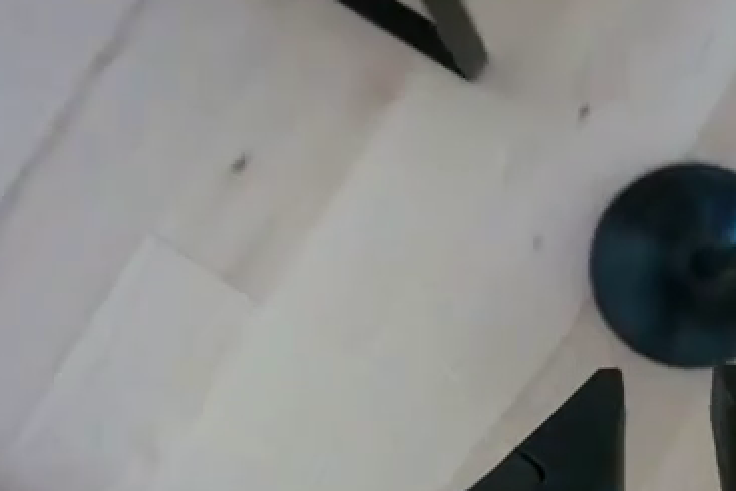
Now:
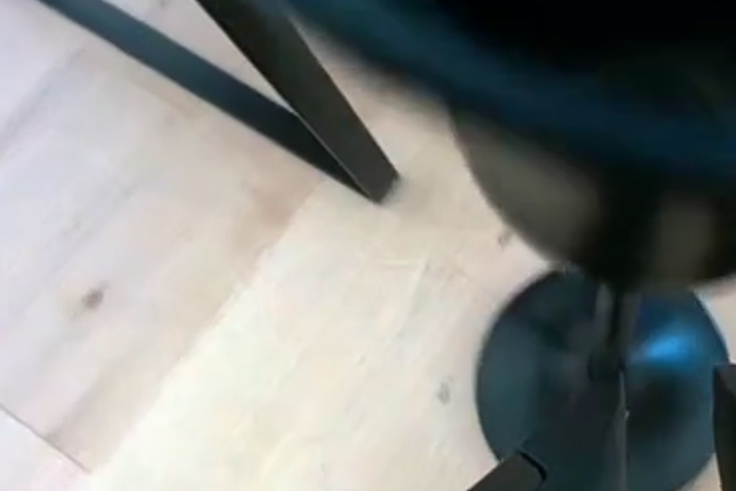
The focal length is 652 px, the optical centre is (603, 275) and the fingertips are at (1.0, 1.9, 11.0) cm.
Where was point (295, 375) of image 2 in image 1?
[415, 230]
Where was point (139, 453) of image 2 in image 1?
[296, 288]
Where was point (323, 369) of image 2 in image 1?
[438, 224]
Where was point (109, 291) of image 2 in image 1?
[251, 160]
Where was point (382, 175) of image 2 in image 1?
[476, 54]
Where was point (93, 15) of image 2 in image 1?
out of view
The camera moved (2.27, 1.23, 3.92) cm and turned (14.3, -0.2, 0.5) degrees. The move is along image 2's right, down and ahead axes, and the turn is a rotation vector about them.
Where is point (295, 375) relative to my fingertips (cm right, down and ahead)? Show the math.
Match in image 1: (415, 230)
Lens distortion: small
Corrected for the turn = (415, 230) rotated by (-14.3, 0.2, -0.5) degrees = (415, 396)
Disparity in x = 415 - 295 = 120 px
Pixels from centre = 415 - 603 = -188 px
Depth = (focal length × move right - pixels from centre × move ahead) / disparity = (652 × 2.27 - (-188) × 3.92) / 120 = (1480.04 - (-736.96)) / 120 = 2217 / 120 = 18.5 cm
Right of the camera = (x - centre x) × depth / focal length = (295 - 603) × 18.5 / 652 = -8.7 cm
Down from the camera = (y - centre y) × depth / focal length = (375 - 275) × 18.5 / 652 = 2.8 cm
Offset = (right, down, depth) - fingertips = (-8.7, 2.8, 18.5) - (1.0, 1.9, 11.0) = (-9.7, 0.9, 7.5) cm
Between the fingers? no
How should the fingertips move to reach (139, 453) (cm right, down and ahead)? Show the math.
Match in image 1: (296, 288)
Lens distortion: small
Corrected for the turn = (296, 288) rotated by (-14.3, 0.2, -0.5) degrees = (288, 458)
Disparity in x = 288 - 139 = 149 px
Pixels from centre = 288 - 603 = -315 px
Depth = (focal length × move right - pixels from centre × move ahead) / disparity = (652 × 2.27 - (-315) × 3.92) / 149 = (1480.04 - (-1234.8)) / 149 = 2714.84 / 149 = 18.2 cm
Right of the camera ≈ -13.1 cm
Down from the camera ≈ 5.1 cm
Offset = (right, down, depth) - fingertips = (-13.1, 5.1, 18.2) - (1.0, 1.9, 11.0) = (-14.1, 3.2, 7.2) cm
Between the fingers? no
